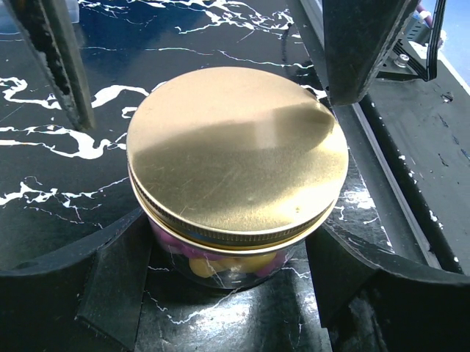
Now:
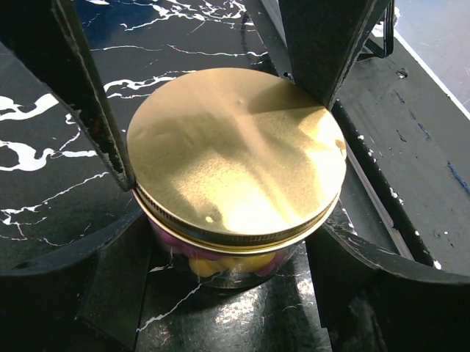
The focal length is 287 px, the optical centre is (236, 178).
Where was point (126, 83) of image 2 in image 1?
hidden
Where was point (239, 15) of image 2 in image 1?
[286, 27]
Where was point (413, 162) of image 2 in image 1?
[454, 187]
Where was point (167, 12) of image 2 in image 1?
[218, 18]
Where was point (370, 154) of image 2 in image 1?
[411, 175]
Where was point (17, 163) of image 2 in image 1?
[77, 150]
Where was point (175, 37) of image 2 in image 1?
[226, 44]
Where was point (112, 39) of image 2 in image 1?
[167, 41]
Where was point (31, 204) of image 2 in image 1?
[88, 191]
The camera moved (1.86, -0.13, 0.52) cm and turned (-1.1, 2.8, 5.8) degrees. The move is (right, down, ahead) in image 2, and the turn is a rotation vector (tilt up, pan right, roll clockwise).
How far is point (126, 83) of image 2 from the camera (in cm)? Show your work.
Same point in image 1: hidden, so can't triangulate
Depth by eye ≈ 20.6 cm
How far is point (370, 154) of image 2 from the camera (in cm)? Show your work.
Same point in image 1: (411, 175)
Lens distortion: small
Without the rotation = (411, 175) rotated by (1.1, -2.8, -5.8) degrees = (391, 153)
Disparity in x = 391 - 370 = 21 px
Pixels from centre = 391 - 236 = 155 px
Depth = (focal length * move right - pixels from centre * move ahead) / disparity = (287 * 1.86 - 155 * 0.52) / 21 = (533.82 - 80.6) / 21 = 453.22 / 21 = 21.6 cm
